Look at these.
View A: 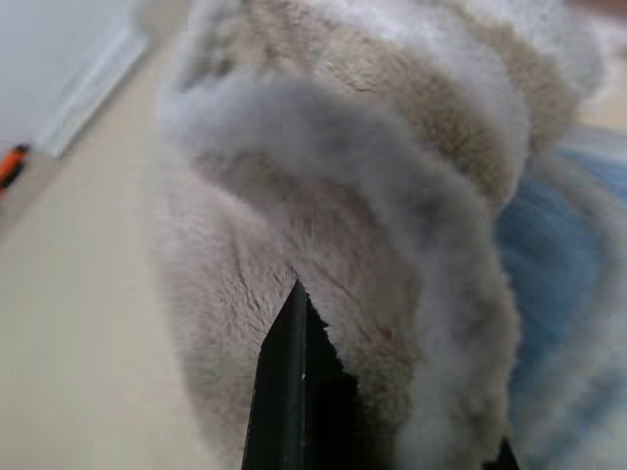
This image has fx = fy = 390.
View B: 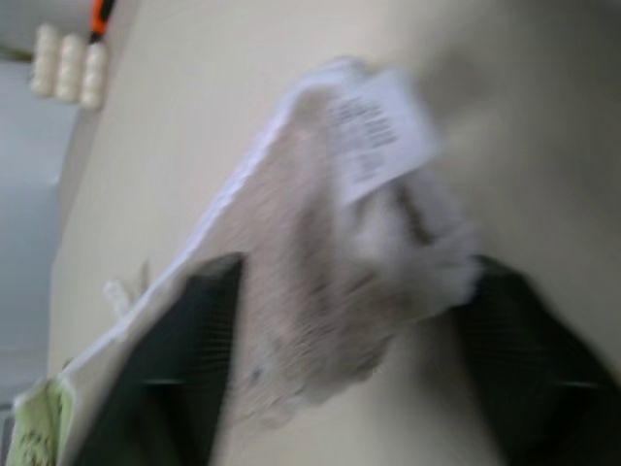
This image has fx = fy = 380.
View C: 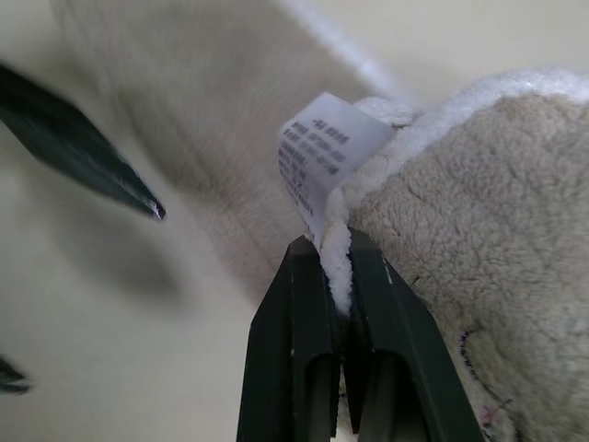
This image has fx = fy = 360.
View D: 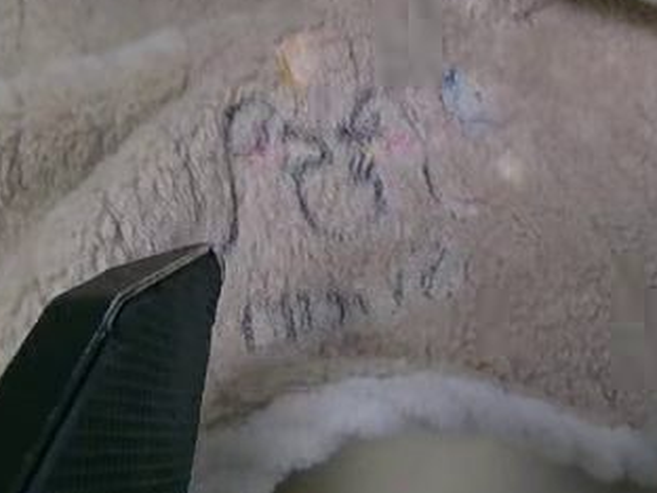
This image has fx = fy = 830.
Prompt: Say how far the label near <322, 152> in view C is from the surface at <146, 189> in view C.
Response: around 5.6cm

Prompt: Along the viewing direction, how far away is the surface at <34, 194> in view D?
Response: around 13.1cm

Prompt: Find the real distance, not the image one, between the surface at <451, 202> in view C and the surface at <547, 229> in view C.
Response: around 2.0cm

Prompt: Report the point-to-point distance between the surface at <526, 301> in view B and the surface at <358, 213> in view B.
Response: around 4.0cm

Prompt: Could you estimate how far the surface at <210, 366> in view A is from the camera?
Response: around 10.2cm

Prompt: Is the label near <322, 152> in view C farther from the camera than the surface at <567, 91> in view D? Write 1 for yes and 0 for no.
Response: 0

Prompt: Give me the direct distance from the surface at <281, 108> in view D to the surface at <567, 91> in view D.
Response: around 5.7cm

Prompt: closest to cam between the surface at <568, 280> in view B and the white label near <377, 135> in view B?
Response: the surface at <568, 280> in view B

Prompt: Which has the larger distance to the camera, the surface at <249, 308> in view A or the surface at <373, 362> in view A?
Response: the surface at <249, 308> in view A

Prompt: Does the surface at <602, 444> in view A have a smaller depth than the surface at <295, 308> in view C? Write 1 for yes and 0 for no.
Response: 0

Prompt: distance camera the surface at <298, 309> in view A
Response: around 6.7cm

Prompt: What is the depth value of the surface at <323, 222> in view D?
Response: around 13.7cm

